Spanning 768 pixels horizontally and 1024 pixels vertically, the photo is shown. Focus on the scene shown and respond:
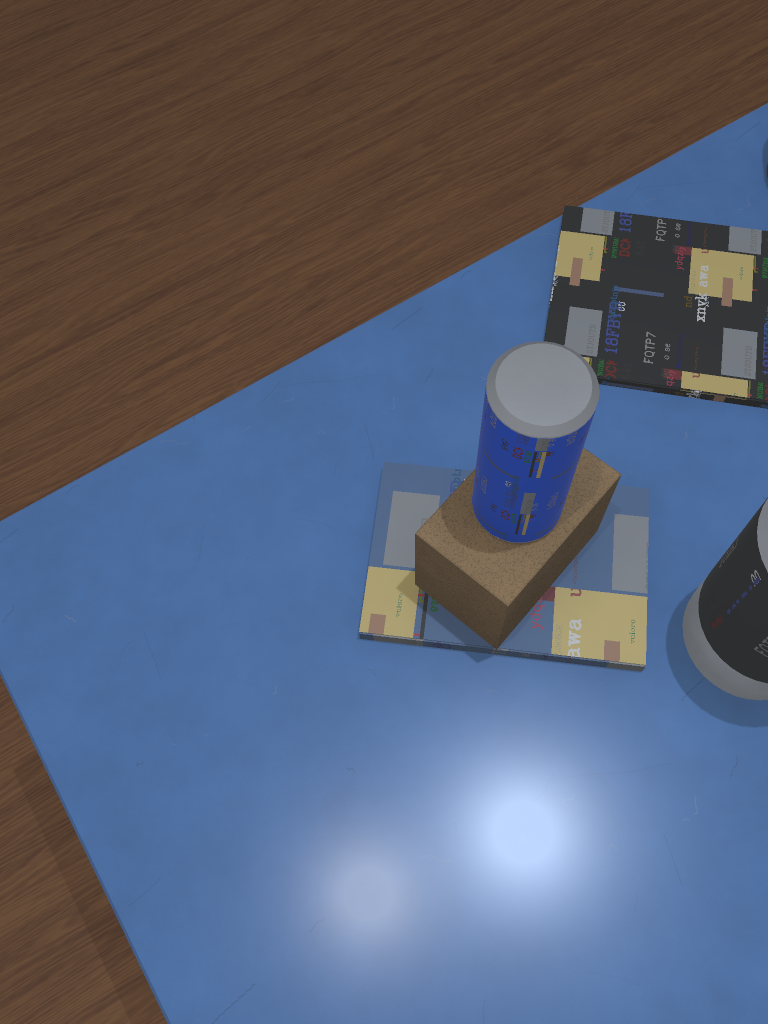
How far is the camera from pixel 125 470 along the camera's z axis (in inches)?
27.82

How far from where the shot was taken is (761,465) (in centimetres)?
69.3

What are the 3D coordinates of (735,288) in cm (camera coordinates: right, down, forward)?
(27.0, -17.1, 74.6)

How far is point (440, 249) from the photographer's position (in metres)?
1.846

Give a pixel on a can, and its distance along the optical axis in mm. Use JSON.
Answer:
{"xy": [531, 438], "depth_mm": 449}

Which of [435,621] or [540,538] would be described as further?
[435,621]

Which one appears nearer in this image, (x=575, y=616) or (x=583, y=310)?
(x=575, y=616)

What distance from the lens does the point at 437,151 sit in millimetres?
1948

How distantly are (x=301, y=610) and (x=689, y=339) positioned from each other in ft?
1.156

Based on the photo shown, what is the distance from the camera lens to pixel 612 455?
27.55 inches

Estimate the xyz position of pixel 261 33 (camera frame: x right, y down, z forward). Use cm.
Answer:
(-26.5, -103.4, 210.2)

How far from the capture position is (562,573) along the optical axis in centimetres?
65.0

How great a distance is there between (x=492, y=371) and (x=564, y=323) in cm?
29.9

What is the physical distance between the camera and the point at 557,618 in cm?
63.8

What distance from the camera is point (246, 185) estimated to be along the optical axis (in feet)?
6.319

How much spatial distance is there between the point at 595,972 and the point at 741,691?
0.630 ft

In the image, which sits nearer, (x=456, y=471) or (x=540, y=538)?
(x=540, y=538)

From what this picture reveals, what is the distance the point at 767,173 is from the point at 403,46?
1491 millimetres
